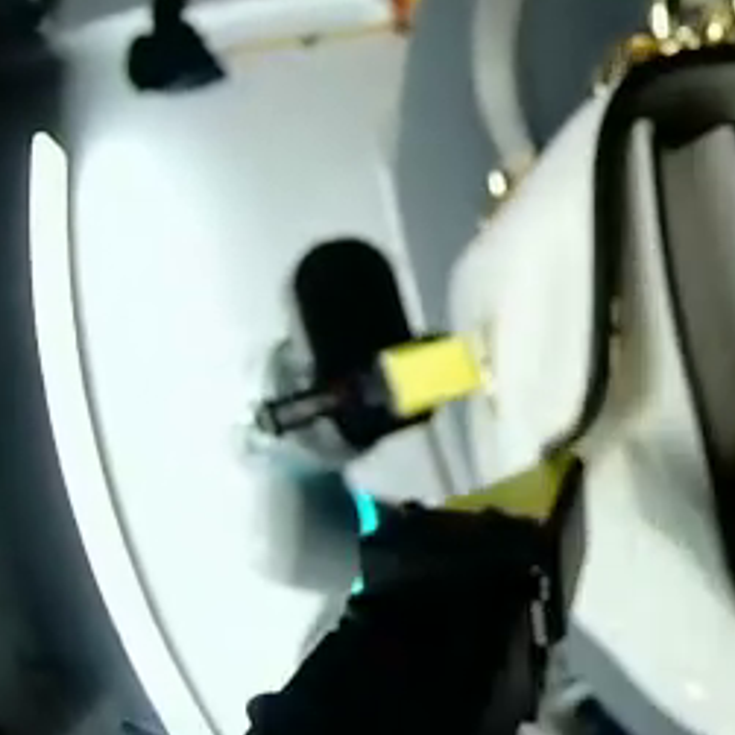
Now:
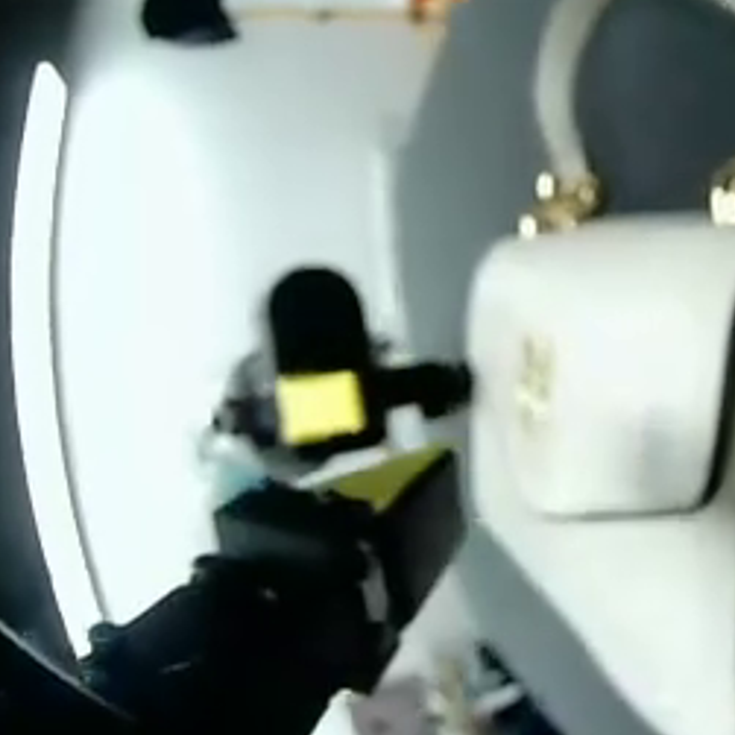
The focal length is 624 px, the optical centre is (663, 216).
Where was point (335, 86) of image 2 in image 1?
[330, 108]
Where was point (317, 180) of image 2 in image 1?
[327, 203]
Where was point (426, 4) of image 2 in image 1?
[406, 12]
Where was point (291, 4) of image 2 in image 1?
[276, 34]
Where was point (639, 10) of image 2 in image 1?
out of view
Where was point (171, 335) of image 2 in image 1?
[204, 379]
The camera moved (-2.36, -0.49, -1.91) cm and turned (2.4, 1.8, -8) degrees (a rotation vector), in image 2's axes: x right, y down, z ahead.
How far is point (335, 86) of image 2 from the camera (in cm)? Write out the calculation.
Match in image 1: (330, 108)
Lens distortion: too large to triangulate
Depth by eye ≈ 276.5 cm
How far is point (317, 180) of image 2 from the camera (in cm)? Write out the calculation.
Match in image 1: (327, 203)
Lens distortion: too large to triangulate
Depth by eye ≈ 259.2 cm
